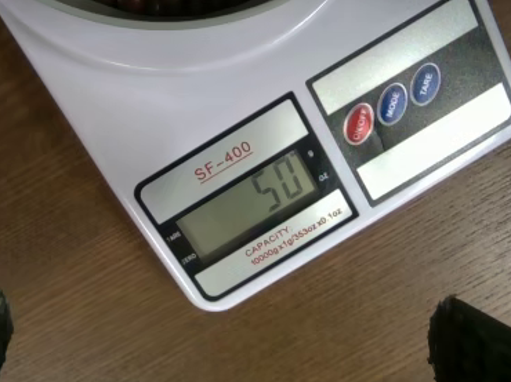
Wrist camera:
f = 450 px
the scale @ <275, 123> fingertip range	85 millimeters
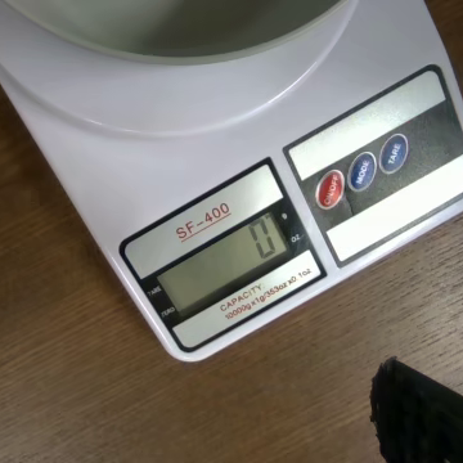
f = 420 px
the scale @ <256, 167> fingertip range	92 millimeters
